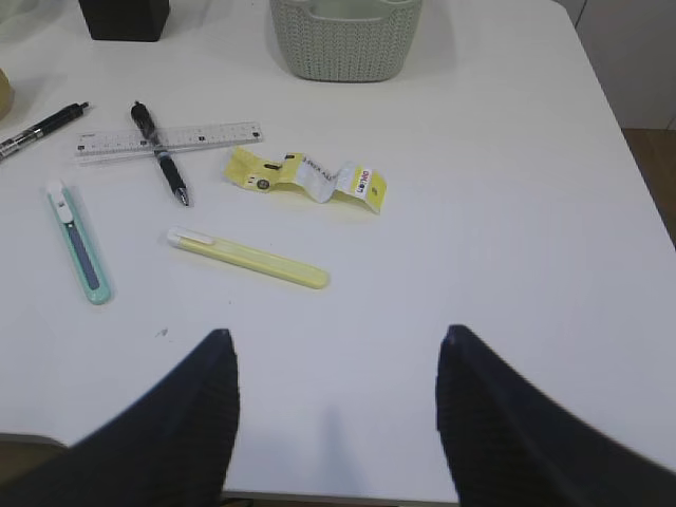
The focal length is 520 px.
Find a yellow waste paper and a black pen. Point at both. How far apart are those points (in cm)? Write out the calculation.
Yellow waste paper: at (249, 171), depth ≈ 45.8 cm
Black pen: at (139, 111), depth ≈ 48.9 cm
Offset across the image ≈ 12.4 cm
Depth offset = 48.9 - 45.8 = 3.1 cm
Distance = √(offset across the image² + depth offset²) = √(12.4² + 3.1²) = 12.8 cm
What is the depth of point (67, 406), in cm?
32.8
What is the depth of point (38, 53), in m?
0.560
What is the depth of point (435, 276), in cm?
39.8
